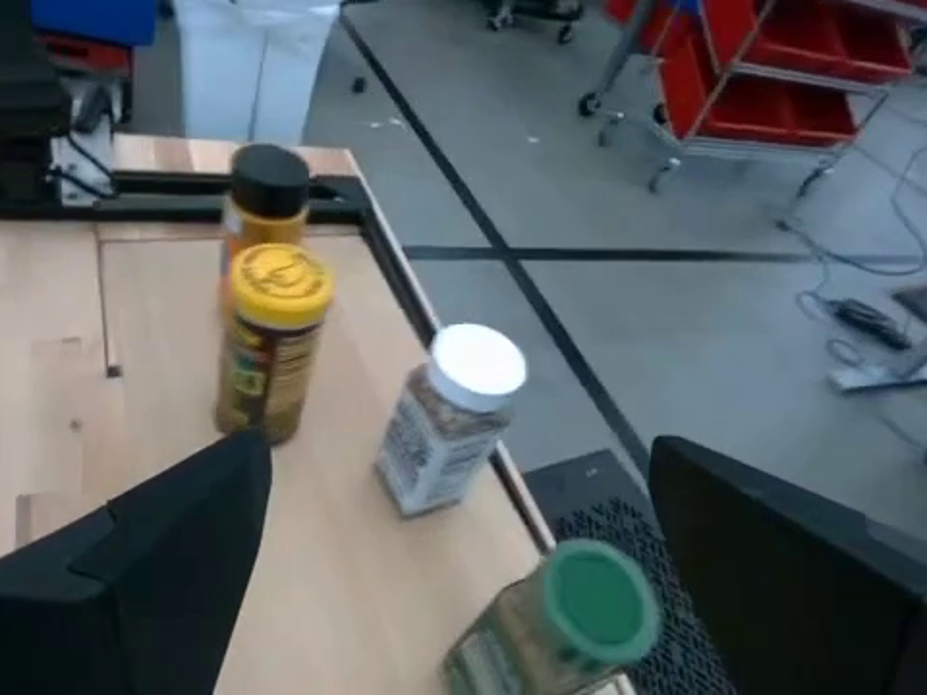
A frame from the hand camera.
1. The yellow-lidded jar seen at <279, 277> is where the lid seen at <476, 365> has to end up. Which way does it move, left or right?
left
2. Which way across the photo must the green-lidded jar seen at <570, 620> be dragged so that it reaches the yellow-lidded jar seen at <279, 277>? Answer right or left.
left
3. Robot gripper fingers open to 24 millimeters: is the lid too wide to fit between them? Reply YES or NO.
YES
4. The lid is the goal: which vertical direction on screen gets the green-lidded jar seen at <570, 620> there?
up
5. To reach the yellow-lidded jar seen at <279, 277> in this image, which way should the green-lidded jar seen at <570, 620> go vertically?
up
